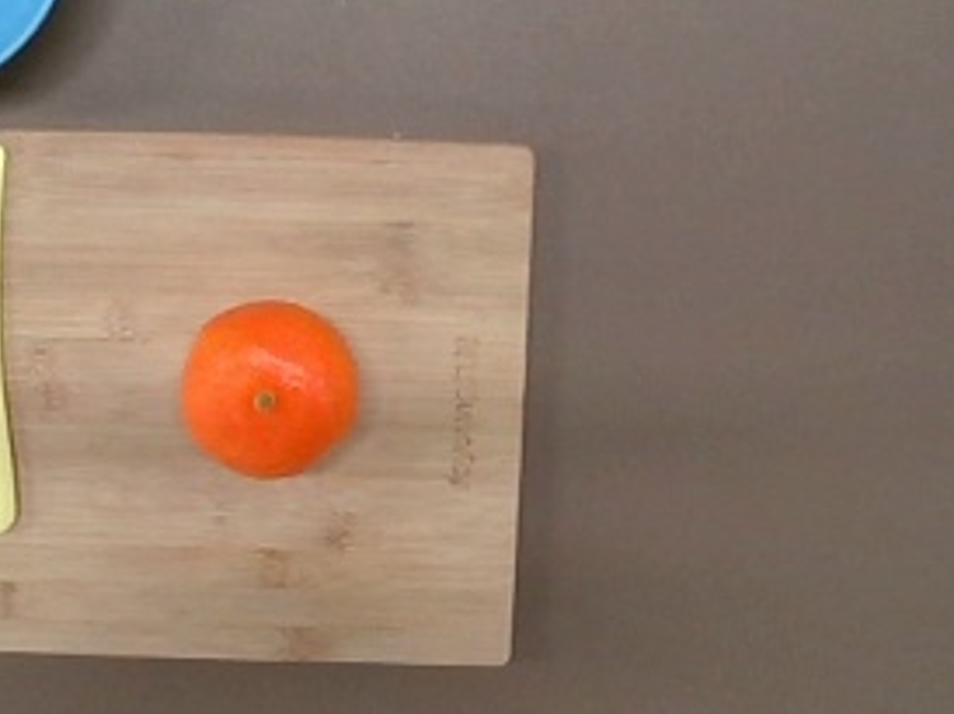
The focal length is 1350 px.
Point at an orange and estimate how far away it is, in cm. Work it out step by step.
Location: (269, 384)
Edge pixels: (182, 388), (356, 388)
Apparent span = 356 − 182 = 174 px
True span ≈ 7.1 cm
Distance = focal length × true span / apparent span = 1350 × 7.1 / 174 = 55.1 cm
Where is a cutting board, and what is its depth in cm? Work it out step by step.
Location: (137, 552)
Edge pixels: (147, 653), (164, 137)
Apparent span = √((164 − 147)² + (653 − 137)²) = 516 px
True span ≈ 23.6 cm
Distance = focal length × true span / apparent span = 1350 × 23.6 / 516 = 61.7 cm
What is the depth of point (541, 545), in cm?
62.7
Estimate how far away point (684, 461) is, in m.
0.62
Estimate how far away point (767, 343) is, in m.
0.61
